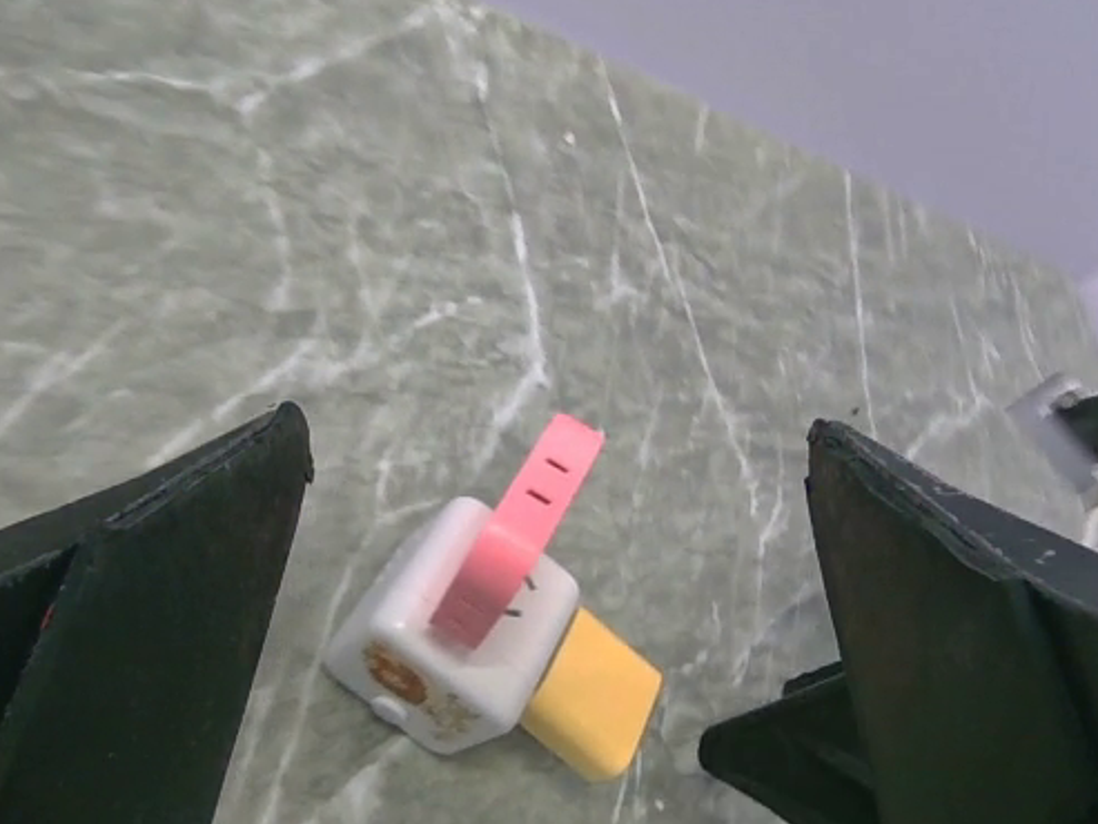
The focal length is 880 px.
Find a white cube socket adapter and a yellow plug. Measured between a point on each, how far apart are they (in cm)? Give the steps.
White cube socket adapter: at (451, 698), depth ≈ 26.6 cm
Yellow plug: at (589, 709), depth ≈ 28.9 cm
Offset in the image plane ≈ 4.4 cm
Depth offset = 28.9 − 26.6 = 2.3 cm
Total distance = √(offset in the image plane² + depth offset²) = √(4.4² + 2.3²) = 5.0 cm
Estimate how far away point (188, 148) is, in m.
0.371
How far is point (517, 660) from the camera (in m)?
0.274
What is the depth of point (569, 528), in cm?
38.1
